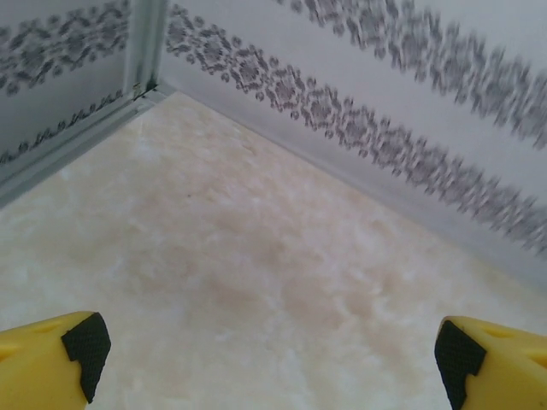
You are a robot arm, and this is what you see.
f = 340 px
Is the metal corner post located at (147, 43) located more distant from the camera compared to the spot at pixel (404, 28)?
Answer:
yep
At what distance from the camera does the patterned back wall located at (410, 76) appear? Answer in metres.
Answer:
0.432 metres
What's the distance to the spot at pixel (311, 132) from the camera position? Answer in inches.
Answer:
20.5 inches
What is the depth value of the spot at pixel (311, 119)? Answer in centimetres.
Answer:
50.8 centimetres
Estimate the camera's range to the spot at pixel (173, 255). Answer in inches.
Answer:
13.1 inches
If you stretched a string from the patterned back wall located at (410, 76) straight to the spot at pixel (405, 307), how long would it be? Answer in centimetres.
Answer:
29.1 centimetres
